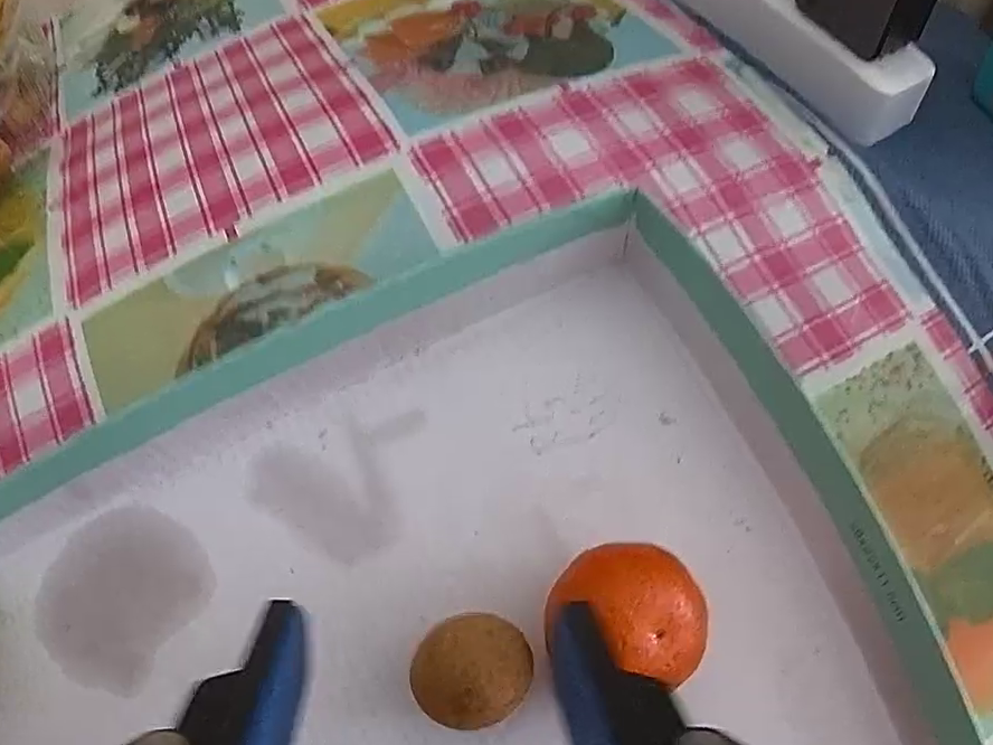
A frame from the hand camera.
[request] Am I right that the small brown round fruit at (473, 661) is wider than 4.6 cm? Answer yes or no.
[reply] No
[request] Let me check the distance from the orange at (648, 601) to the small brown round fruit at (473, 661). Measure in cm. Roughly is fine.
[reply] About 4 cm
